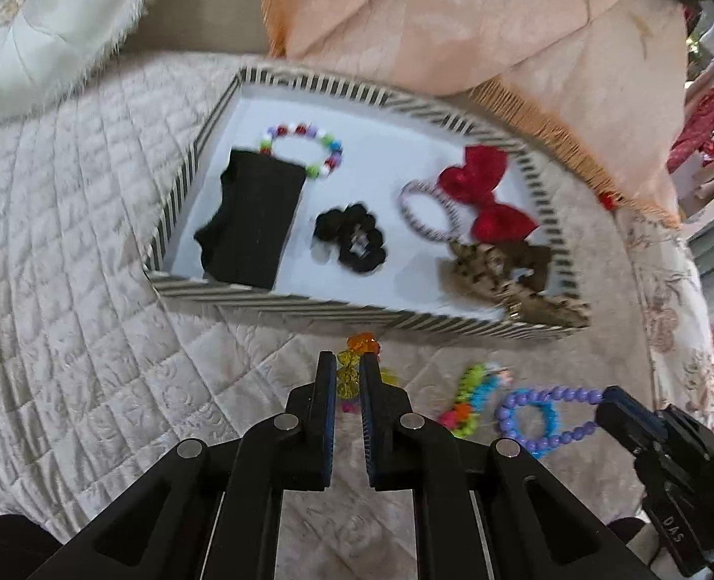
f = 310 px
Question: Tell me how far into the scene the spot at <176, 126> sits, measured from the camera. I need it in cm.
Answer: about 22.4 cm

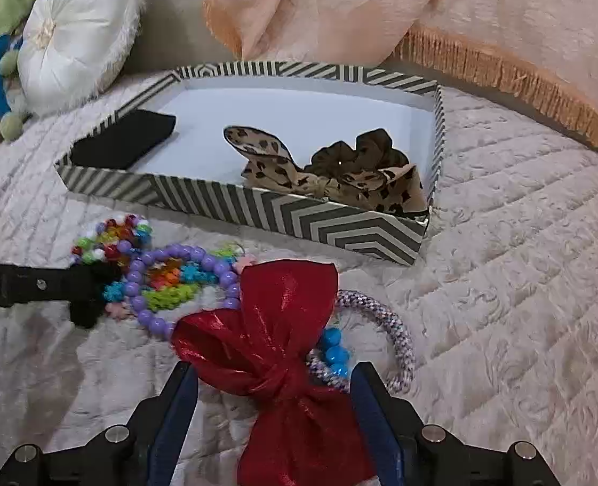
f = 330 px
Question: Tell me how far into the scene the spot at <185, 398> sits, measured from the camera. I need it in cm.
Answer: about 9.1 cm

